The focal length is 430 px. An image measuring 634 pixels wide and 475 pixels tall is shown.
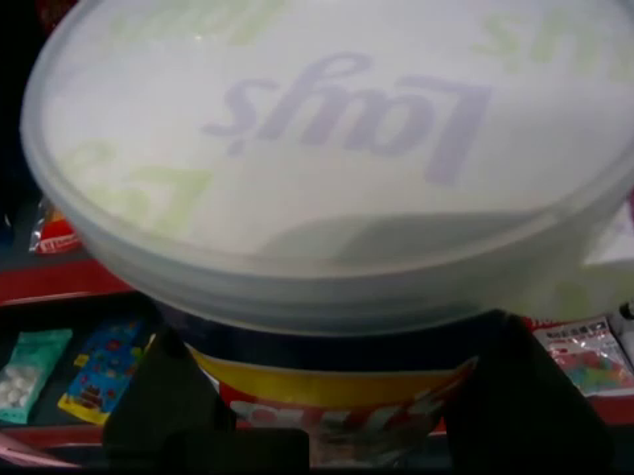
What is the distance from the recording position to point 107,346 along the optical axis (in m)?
0.894

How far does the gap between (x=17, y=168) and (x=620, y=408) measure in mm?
975

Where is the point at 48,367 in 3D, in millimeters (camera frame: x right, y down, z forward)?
(-580, 282, 893)

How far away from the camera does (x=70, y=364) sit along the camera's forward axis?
90.0cm

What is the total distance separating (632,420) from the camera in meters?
0.643

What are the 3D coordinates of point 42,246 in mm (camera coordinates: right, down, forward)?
(-323, 10, 491)

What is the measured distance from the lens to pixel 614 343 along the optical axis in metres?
0.667

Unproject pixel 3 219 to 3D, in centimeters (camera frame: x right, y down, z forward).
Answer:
(-42.9, -2.4, 56.7)

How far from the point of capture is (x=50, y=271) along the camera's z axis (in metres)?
0.470

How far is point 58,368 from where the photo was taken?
2.944 ft

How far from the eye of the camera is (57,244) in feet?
1.588

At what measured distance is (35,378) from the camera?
0.874 metres

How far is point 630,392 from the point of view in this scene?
640 millimetres
